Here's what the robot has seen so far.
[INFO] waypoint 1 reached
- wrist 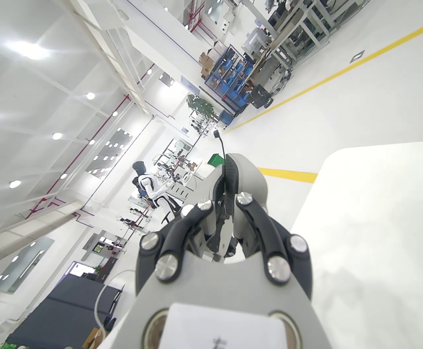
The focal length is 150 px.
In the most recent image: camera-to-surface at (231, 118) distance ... 17.0 ft
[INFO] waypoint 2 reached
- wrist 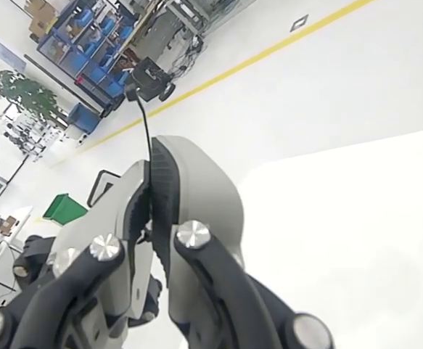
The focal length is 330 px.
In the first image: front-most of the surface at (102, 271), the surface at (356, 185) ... the surface at (356, 185)
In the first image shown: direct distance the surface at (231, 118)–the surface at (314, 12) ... 10.1 ft
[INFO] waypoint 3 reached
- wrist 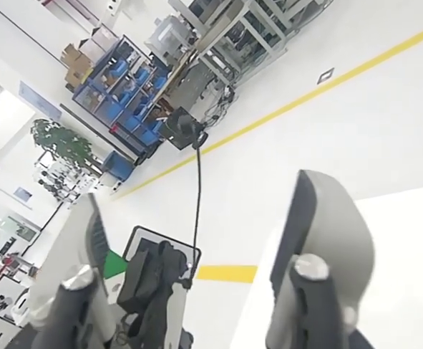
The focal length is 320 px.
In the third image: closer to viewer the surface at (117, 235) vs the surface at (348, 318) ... the surface at (348, 318)
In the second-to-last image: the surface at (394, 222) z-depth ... 1.3 ft
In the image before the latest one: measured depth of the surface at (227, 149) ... 7.0 ft
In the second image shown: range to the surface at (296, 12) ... 8.5 ft
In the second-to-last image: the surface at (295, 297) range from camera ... 1.4 ft
